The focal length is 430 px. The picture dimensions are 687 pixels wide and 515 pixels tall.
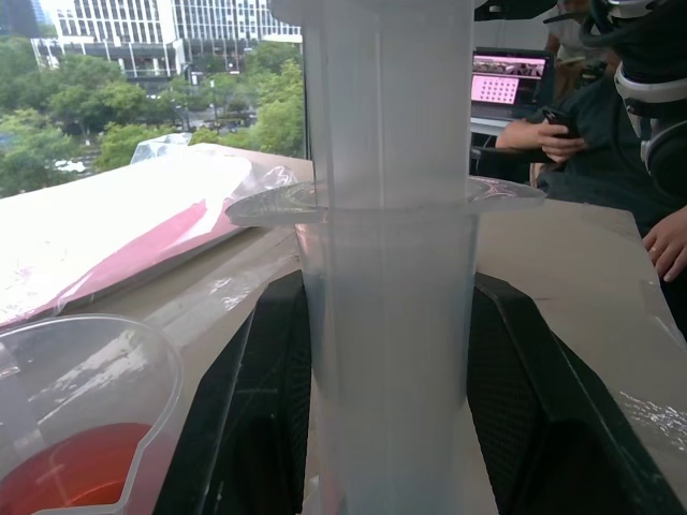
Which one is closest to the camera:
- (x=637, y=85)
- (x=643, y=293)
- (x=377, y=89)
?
(x=377, y=89)

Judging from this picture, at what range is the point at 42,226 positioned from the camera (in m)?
0.467

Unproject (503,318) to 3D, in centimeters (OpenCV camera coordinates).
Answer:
(2.7, 1.0, 7.3)

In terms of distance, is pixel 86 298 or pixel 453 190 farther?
pixel 86 298

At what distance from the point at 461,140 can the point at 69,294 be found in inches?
14.46

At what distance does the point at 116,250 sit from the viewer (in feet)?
1.370

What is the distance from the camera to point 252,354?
0.068 meters

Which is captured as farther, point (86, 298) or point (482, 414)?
point (86, 298)

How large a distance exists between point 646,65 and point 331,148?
294 millimetres

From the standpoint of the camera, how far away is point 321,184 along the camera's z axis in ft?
0.247

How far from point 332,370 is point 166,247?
0.380m

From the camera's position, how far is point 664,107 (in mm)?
289

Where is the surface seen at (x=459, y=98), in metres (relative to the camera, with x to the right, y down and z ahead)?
(0.019, -0.027, 0.071)

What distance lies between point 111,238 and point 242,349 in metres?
0.434

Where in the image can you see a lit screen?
(510, 79)

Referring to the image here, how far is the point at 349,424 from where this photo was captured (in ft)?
0.287

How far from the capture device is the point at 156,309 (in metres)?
0.362

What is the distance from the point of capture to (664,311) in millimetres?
370
